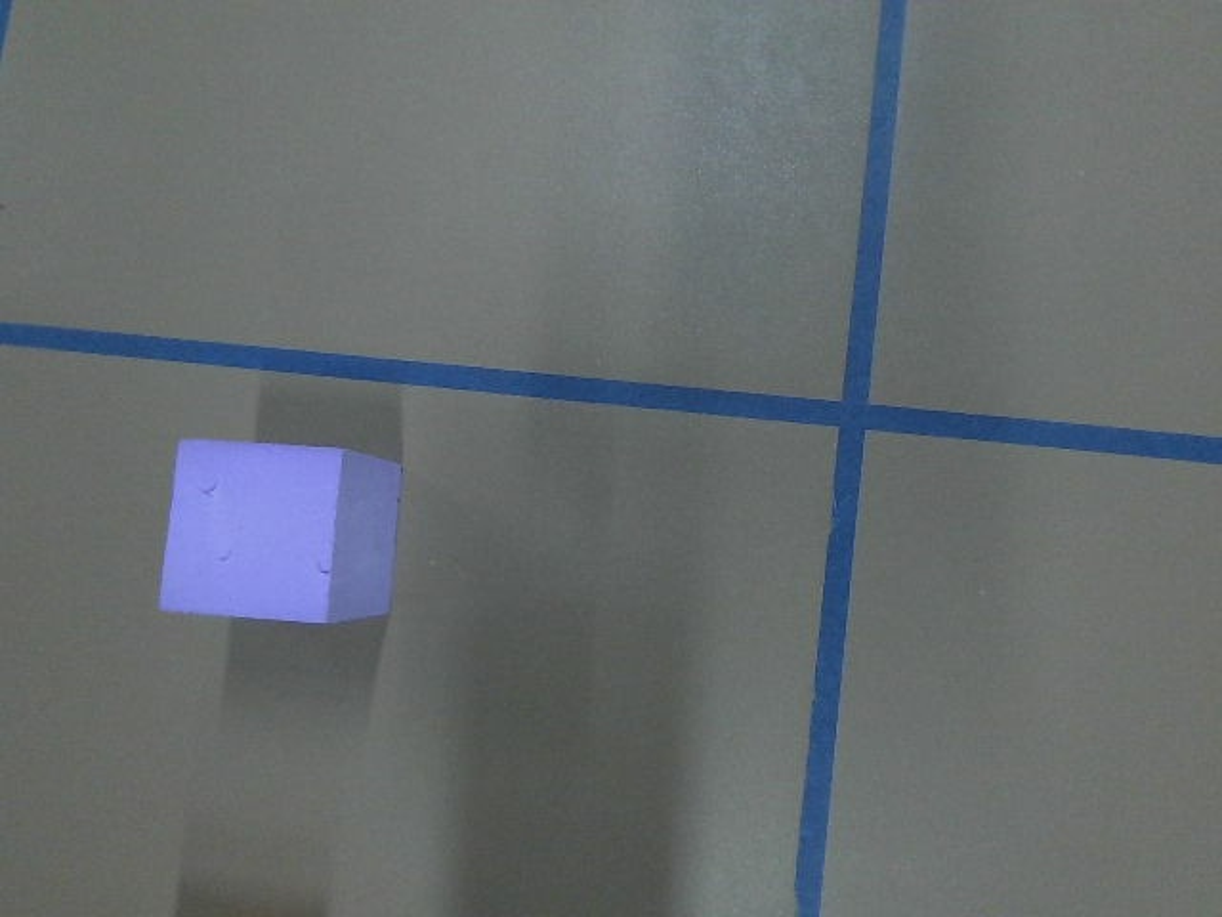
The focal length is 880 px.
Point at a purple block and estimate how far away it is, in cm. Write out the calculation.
Position in the image: (281, 530)
Opposite edges: (170, 522), (395, 541)
Size in the image = sqrt((395 - 170)**2 + (541 - 522)**2) = 226 px
True size ~ 8.2 cm
Distance = focal length * true size / size in the image = 880 * 8.2 / 226 = 31.9 cm
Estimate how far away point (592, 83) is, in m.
0.376
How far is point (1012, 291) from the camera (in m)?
0.349
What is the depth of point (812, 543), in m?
0.347
